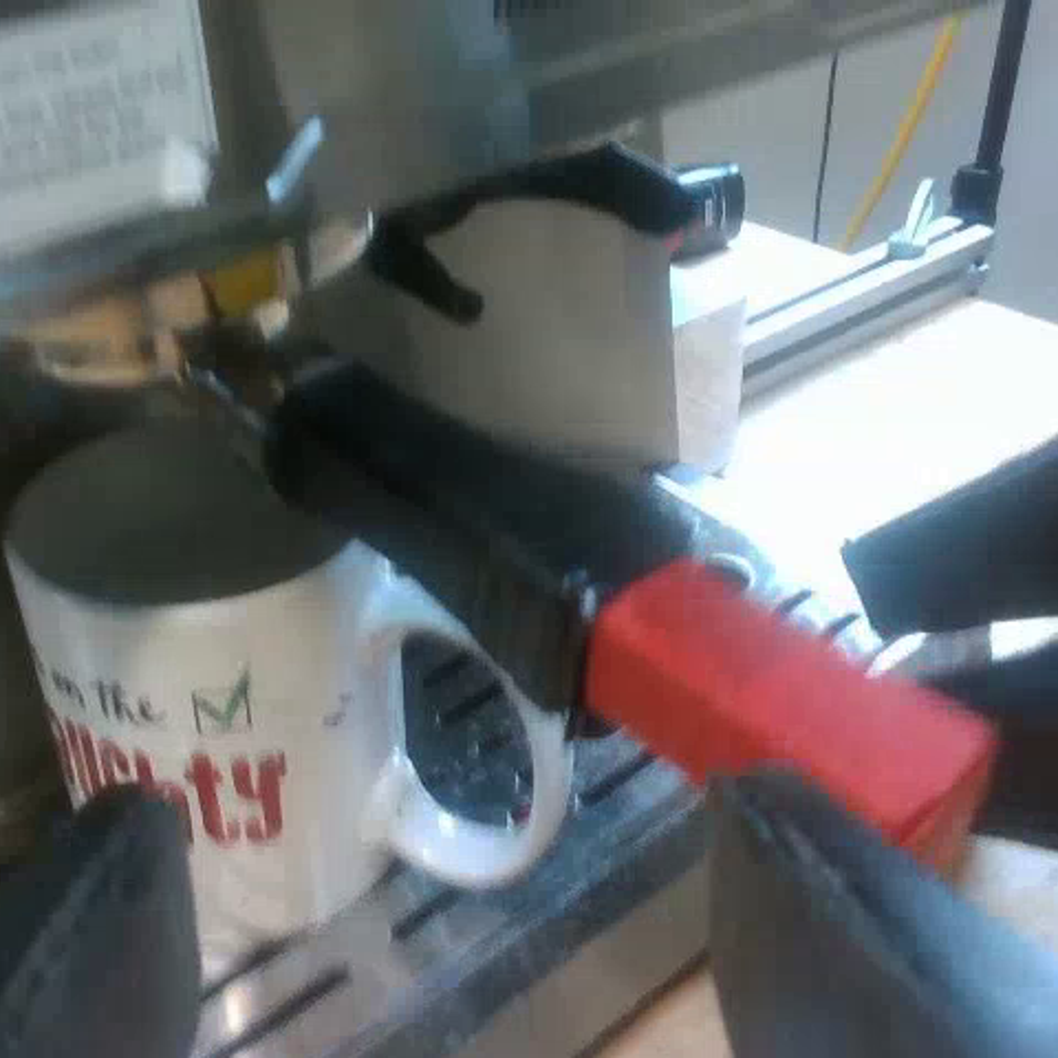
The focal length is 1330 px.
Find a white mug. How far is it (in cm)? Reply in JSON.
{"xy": [219, 640], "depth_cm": 24.8}
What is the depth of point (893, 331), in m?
0.67
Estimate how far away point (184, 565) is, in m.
0.25
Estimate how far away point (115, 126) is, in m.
0.17
